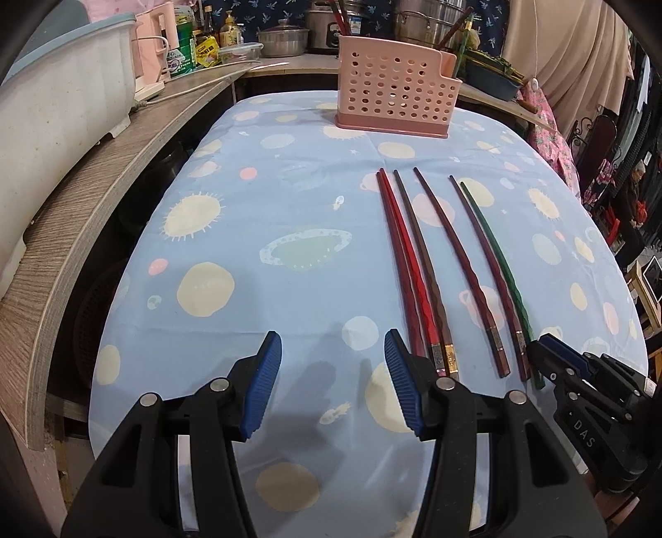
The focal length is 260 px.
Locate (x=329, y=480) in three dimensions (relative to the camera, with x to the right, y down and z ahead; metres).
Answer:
(-0.001, 0.120, 0.107)

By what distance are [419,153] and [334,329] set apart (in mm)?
263

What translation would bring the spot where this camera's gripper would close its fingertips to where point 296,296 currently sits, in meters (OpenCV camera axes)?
(-0.025, -0.015, 0.046)

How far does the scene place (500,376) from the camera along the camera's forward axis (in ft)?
0.47

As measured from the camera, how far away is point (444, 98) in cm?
29.2

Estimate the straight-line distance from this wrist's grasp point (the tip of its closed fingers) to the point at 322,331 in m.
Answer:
0.03

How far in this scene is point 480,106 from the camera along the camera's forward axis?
62.3cm

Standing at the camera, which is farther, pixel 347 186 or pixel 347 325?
pixel 347 186

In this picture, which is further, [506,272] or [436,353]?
[506,272]

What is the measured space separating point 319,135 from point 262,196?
0.484 ft

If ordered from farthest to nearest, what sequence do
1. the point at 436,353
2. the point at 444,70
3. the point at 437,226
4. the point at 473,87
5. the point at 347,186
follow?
1. the point at 473,87
2. the point at 444,70
3. the point at 347,186
4. the point at 437,226
5. the point at 436,353

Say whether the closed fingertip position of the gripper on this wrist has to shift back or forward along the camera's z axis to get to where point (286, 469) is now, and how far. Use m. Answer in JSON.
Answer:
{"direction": "back", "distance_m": 0.021}

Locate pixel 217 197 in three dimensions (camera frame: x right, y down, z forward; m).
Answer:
(-0.117, -0.072, 0.235)

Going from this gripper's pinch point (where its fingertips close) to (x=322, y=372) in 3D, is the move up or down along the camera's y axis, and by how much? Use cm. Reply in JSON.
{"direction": "down", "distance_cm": 2.9}

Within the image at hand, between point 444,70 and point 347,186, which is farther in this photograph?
point 444,70

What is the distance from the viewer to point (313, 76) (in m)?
0.53

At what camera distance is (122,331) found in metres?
0.15

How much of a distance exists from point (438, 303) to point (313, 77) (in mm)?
657

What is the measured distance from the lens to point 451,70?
278mm

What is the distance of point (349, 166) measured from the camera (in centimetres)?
27.1

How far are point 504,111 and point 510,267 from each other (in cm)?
85.4

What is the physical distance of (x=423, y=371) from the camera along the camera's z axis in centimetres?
8.5

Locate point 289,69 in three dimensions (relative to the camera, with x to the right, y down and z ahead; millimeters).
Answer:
(-110, -513, 502)

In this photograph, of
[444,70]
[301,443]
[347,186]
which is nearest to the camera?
[301,443]

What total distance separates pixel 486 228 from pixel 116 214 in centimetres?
68.7

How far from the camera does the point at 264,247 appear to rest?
20.0 cm

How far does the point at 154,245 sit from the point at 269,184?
0.431 ft
